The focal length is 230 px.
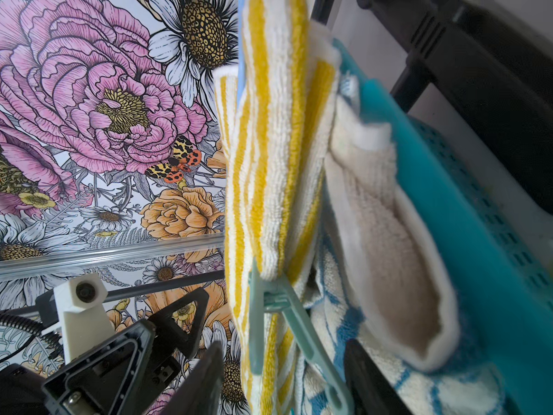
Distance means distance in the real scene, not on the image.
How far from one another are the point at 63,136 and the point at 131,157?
125 millimetres

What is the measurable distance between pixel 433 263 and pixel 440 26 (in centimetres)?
13.2

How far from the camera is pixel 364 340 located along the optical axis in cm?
12.9

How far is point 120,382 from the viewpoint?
18.0 centimetres

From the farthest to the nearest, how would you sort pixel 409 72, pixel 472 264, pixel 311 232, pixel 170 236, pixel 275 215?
pixel 170 236 → pixel 409 72 → pixel 311 232 → pixel 275 215 → pixel 472 264

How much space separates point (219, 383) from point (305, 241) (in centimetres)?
6.5

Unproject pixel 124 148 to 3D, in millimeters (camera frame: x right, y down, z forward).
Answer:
(-357, -129, 564)

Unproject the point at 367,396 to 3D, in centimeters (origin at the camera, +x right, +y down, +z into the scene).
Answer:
(2.7, 5.3, 6.7)

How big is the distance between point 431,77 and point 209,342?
788mm

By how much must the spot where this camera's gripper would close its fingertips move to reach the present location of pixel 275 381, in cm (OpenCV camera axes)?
(-0.4, 5.6, 6.0)

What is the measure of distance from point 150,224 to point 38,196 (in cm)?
26.4

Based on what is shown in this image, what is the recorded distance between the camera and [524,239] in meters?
0.127

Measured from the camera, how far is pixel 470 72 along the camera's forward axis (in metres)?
0.114

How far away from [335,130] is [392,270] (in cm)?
5.3

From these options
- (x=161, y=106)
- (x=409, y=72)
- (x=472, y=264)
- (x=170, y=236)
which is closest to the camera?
(x=472, y=264)

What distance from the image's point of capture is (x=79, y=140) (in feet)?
1.713

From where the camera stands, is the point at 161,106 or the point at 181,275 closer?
the point at 161,106

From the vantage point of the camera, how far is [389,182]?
0.075 m

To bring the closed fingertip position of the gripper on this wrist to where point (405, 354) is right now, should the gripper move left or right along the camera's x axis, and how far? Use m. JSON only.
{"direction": "right", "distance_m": 0.032}

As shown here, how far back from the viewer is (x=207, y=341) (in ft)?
2.320

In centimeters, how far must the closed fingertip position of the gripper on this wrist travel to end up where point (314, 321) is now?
7.7

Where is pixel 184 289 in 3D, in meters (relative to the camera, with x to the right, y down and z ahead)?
(-0.314, 0.262, 0.791)

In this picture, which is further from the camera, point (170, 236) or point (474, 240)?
point (170, 236)

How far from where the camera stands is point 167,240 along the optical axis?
860mm

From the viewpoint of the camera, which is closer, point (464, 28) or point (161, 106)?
point (464, 28)

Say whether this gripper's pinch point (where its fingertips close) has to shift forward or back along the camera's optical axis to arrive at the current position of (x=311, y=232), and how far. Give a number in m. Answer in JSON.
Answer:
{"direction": "forward", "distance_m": 0.023}

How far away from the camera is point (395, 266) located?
0.228 ft
